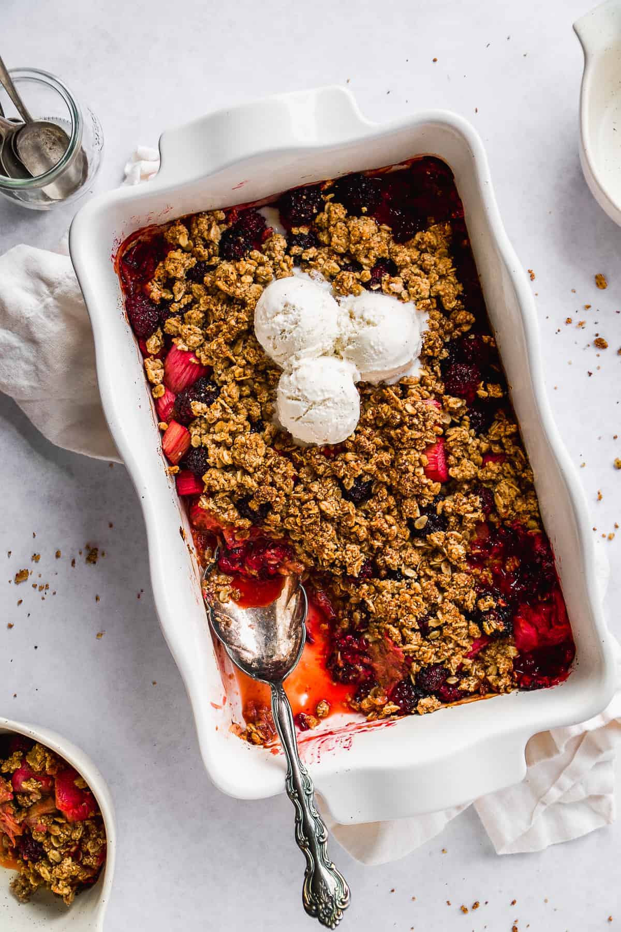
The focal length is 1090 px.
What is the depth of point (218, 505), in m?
0.618
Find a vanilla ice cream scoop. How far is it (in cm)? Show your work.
Pixel: (381, 335)
Endpoints: (370, 292), (391, 378)
Size in pixels = √((391 - 370)² + (378 - 292)²) = 89 px
True size ≈ 4.9 cm
Distance = focal length · true size / size in pixels = 1090 · 4.9 / 89 = 60.0 cm
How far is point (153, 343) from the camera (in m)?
0.618
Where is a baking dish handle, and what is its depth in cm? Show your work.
Pixel: (259, 132)
Endpoints: (160, 157), (356, 106)
Size in pixels = √((356 - 160)² + (157 - 106)²) = 203 px
True size ≈ 10.7 cm
Distance = focal length · true size / size in pixels = 1090 · 10.7 / 203 = 57.5 cm
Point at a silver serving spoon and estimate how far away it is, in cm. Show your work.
Pixel: (273, 666)
Endpoints: (217, 554), (334, 926)
Size in pixels = √((334 - 217)² + (926 - 554)²) = 390 px
True size ≈ 22.8 cm
Distance = focal length · true size / size in pixels = 1090 · 22.8 / 390 = 63.7 cm
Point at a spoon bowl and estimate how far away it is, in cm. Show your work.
Pixel: (264, 633)
Endpoints: (226, 652), (306, 610)
Size in pixels = √((306 - 226)² + (652 - 610)²) = 90 px
True size ≈ 5.3 cm
Distance = focal length · true size / size in pixels = 1090 · 5.3 / 90 = 64.2 cm
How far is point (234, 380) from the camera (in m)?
0.616
